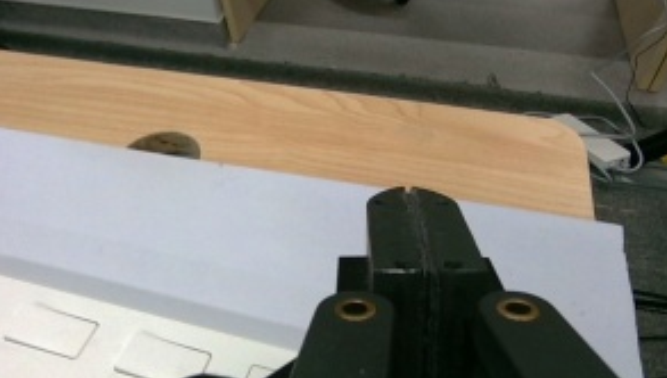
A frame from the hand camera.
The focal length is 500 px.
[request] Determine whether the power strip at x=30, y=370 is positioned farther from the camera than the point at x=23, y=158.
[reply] no
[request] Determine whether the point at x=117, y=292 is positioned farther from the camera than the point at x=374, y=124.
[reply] no
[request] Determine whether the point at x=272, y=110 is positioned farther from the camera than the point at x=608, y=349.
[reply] yes
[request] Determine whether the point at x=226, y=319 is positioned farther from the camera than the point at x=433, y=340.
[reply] yes
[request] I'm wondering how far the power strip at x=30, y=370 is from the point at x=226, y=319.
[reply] about 6.7 cm
